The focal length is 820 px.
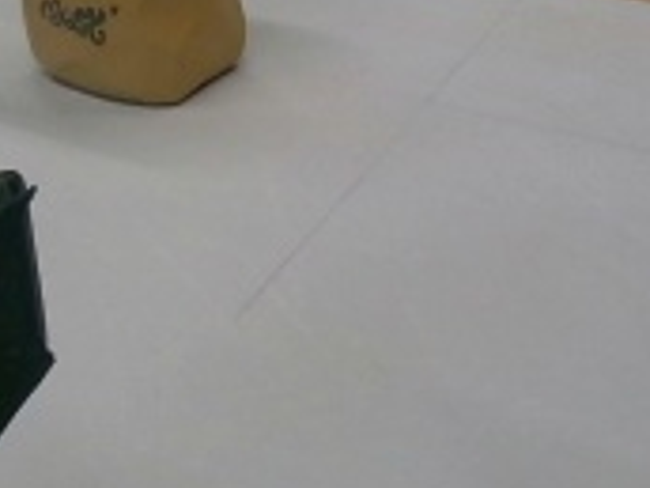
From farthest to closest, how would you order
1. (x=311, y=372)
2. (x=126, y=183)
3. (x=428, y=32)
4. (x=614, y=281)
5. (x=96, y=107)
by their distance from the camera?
1. (x=428, y=32)
2. (x=96, y=107)
3. (x=126, y=183)
4. (x=614, y=281)
5. (x=311, y=372)

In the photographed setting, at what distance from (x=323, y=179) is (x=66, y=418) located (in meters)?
0.11

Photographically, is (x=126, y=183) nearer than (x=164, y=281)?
No

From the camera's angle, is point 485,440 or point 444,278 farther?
point 444,278

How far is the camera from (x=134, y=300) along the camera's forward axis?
224mm

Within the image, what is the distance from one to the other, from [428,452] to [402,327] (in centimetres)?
4.0

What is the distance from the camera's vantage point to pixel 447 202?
0.846ft

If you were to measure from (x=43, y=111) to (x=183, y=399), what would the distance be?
15.9cm

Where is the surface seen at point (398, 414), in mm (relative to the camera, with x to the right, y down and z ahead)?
(17, 39, 190)

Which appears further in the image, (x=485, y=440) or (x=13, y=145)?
(x=13, y=145)

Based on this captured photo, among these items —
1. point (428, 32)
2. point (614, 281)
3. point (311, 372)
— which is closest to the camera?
point (311, 372)

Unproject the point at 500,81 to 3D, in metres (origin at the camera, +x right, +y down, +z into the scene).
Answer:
(0.072, -0.066, 0.326)

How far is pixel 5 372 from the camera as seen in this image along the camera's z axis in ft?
0.28

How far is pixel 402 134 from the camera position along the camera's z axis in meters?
0.29

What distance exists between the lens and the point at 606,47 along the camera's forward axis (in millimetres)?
353

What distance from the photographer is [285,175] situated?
27.1cm

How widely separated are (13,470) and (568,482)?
4.61 inches

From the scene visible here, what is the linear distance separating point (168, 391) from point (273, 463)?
3.3 cm

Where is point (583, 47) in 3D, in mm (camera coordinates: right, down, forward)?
(115, -87, 353)

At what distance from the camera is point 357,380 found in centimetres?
19.9

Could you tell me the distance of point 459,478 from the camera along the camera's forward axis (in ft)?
0.58

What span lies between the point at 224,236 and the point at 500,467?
0.352 feet

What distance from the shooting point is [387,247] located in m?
0.24
